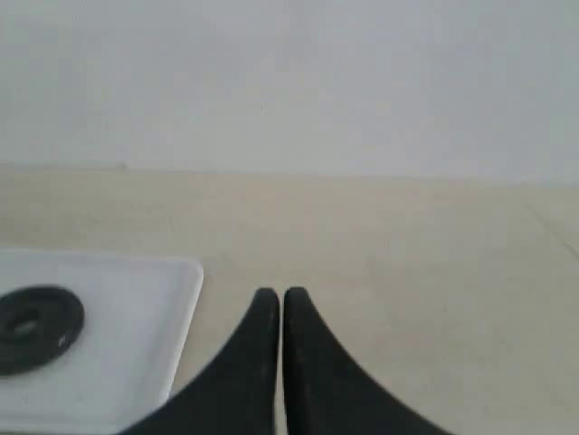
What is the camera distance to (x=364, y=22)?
0.566 metres

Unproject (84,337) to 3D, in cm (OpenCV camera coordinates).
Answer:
(-17.4, 11.9, 38.4)

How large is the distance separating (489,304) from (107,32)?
1.798 feet

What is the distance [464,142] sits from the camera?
25.50 inches

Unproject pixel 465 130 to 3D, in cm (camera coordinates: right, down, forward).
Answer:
(25.2, -9.7, 63.7)

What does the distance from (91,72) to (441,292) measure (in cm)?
51.3

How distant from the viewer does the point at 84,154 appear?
66.0 centimetres

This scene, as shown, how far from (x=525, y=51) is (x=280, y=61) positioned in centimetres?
31.6

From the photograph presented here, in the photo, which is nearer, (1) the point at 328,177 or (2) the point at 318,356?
(2) the point at 318,356

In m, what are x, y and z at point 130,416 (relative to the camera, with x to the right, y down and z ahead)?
(-0.112, 0.155, 0.321)

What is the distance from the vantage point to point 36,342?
1.190 feet

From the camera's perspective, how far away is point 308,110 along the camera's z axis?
24.59 inches

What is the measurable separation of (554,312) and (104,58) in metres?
0.597

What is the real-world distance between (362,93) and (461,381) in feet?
1.271

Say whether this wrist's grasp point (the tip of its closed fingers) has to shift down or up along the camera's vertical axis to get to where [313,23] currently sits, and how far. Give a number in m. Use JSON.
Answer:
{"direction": "up", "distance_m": 0.253}

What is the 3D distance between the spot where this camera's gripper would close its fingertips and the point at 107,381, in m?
0.287

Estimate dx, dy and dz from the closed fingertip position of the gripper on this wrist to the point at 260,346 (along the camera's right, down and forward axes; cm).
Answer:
(-0.5, -0.4, -3.5)

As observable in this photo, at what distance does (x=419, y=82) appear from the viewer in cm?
60.4

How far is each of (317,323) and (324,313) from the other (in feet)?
1.098

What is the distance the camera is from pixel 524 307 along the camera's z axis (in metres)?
0.435

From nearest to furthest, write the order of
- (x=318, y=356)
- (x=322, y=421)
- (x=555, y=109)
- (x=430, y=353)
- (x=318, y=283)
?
(x=322, y=421)
(x=318, y=356)
(x=430, y=353)
(x=318, y=283)
(x=555, y=109)

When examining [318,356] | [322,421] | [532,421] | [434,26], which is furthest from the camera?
[434,26]

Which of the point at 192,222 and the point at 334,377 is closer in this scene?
the point at 334,377

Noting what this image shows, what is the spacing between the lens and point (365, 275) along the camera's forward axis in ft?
1.547

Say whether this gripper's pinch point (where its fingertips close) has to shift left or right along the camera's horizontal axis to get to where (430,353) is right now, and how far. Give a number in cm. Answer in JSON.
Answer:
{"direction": "right", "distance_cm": 12.0}

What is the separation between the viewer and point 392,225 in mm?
562

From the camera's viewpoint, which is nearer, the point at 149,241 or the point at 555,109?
the point at 149,241
